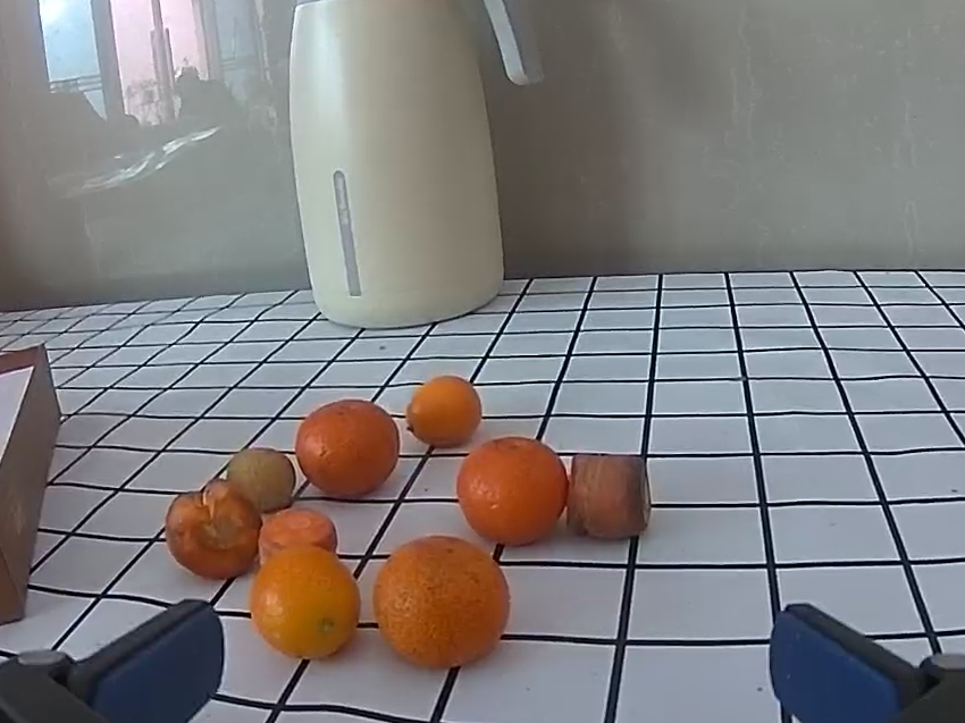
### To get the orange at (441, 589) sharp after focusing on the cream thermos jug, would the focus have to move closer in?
yes

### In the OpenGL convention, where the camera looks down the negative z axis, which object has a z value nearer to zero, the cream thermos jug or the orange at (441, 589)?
the orange

